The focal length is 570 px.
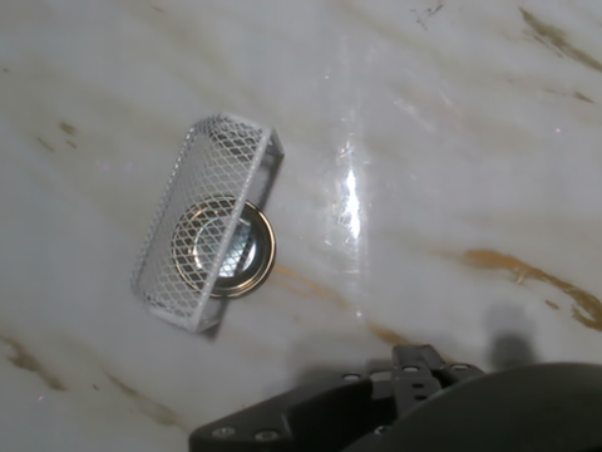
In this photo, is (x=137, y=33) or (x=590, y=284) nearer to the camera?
(x=590, y=284)

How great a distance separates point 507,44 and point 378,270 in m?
0.164

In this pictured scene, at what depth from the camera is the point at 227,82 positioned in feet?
1.188

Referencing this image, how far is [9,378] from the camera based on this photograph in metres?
0.350

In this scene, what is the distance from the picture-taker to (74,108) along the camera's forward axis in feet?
1.198

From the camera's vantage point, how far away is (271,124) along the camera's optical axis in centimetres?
35.7

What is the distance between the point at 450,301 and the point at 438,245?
0.114 feet

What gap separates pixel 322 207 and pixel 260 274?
5.6 centimetres

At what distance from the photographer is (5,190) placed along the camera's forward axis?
0.362 meters

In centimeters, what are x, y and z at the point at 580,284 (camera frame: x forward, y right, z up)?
(33.8, 16.8, -3.5)

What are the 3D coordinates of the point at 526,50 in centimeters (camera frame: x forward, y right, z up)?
(35.4, 14.1, 11.0)

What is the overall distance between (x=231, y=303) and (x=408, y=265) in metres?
0.110

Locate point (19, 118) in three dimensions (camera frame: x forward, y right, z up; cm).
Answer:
(36.6, -17.8, 6.8)

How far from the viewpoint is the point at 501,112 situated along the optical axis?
351 mm

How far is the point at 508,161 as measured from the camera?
0.347 metres

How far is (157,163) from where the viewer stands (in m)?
0.359

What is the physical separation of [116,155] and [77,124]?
3.2cm

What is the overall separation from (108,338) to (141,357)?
0.076 feet

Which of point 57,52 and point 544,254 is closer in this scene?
point 544,254

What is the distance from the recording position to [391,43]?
0.359 metres
